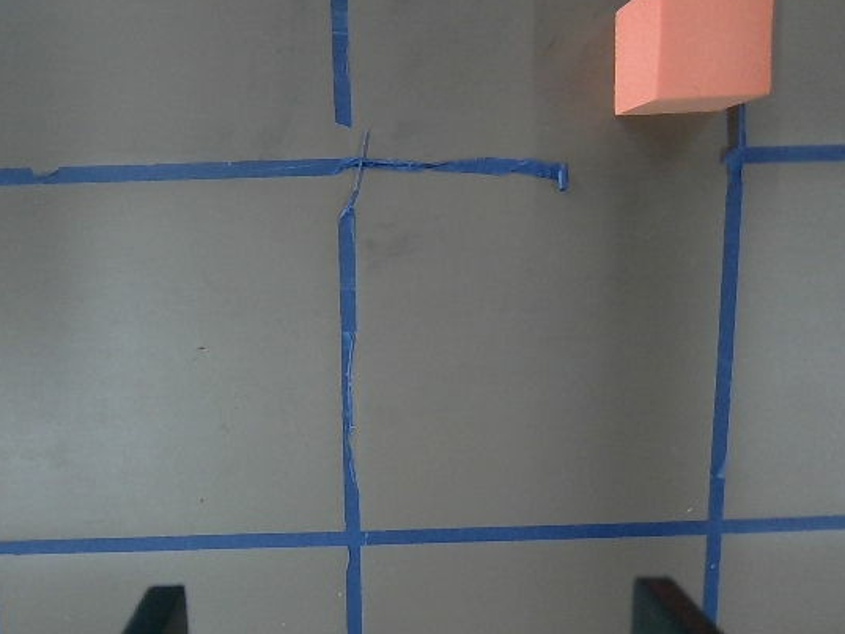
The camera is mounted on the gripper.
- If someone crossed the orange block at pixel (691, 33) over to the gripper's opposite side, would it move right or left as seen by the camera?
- Left
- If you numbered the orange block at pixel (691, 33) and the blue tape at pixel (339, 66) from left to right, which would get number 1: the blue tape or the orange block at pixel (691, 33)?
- The blue tape
